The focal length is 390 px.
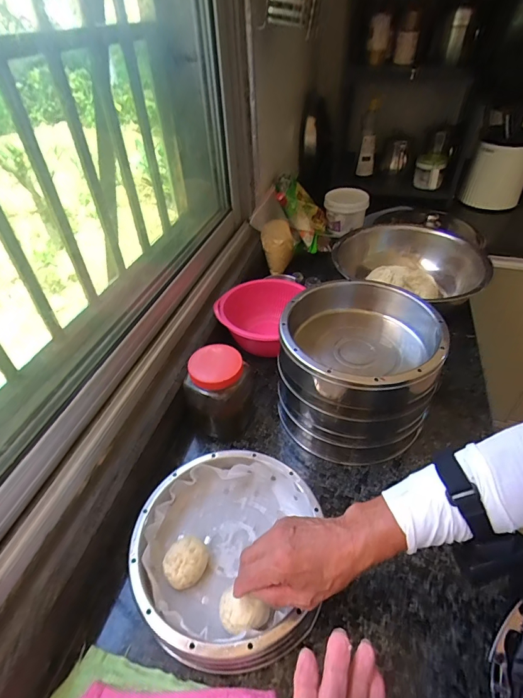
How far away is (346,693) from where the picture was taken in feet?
1.01

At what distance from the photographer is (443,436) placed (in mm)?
638

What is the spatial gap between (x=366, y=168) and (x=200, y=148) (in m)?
0.69

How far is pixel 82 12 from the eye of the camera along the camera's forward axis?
23.79 inches

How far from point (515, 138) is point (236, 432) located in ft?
4.49

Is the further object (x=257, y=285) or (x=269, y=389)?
(x=257, y=285)

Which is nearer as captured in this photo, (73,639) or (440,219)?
(73,639)

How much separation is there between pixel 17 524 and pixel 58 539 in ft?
0.16

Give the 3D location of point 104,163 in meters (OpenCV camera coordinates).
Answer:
(-0.311, -0.367, 0.761)

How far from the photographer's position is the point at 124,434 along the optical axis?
1.825 feet

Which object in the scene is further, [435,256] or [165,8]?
[435,256]

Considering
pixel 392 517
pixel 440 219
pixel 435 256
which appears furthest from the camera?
pixel 440 219

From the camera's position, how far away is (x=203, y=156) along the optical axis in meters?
0.88

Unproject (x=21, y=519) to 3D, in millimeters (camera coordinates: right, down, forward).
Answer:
(-268, 190, 429)

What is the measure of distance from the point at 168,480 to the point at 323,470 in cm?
23.3

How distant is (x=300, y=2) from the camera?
2.325 feet

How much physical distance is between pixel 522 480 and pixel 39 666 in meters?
0.51

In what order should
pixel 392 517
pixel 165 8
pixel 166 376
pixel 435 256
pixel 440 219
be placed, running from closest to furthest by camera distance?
pixel 392 517 < pixel 166 376 < pixel 165 8 < pixel 435 256 < pixel 440 219

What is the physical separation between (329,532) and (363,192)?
0.98 meters

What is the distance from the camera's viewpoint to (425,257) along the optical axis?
3.094 ft

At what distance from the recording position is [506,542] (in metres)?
0.36

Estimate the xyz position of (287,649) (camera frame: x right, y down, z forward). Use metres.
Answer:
(0.029, 0.336, 0.431)

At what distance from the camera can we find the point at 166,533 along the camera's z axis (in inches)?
20.27
